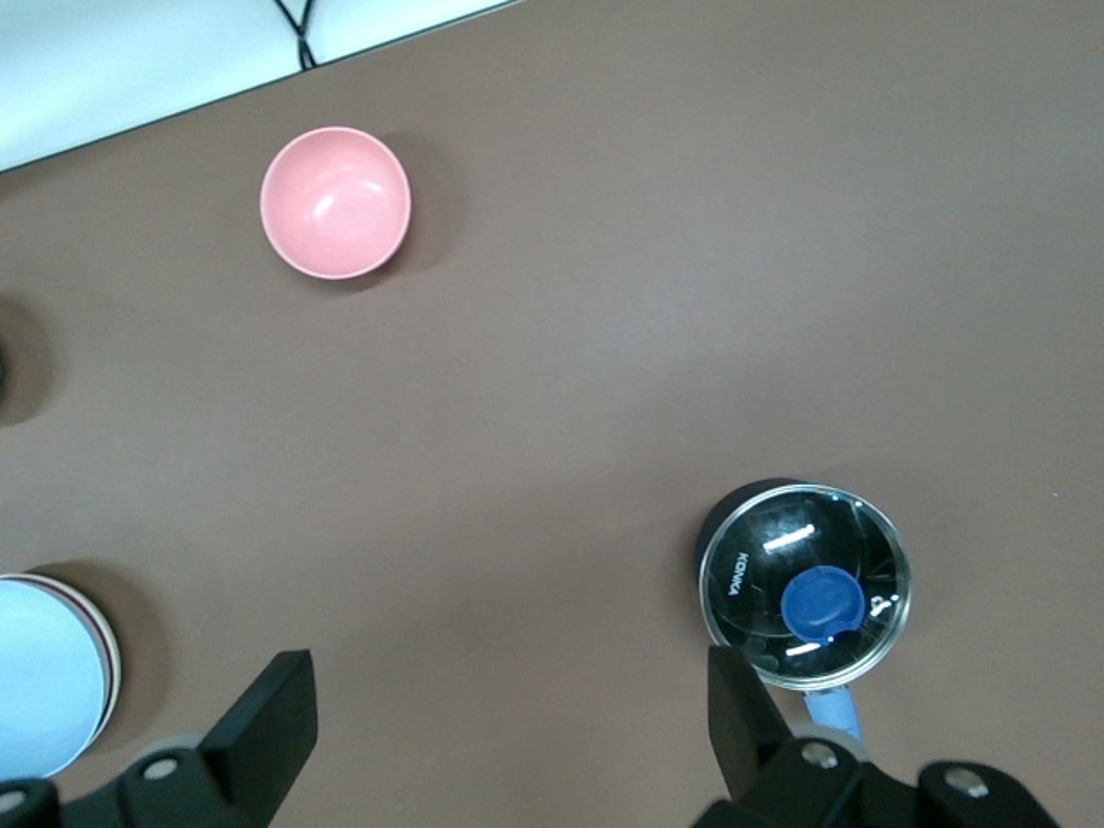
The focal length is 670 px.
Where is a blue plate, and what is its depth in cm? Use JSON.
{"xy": [37, 678], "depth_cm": 65.5}
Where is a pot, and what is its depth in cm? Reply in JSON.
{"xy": [808, 589], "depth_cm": 50.4}
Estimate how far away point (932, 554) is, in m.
0.620
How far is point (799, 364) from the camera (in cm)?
62.1
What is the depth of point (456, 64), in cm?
63.2
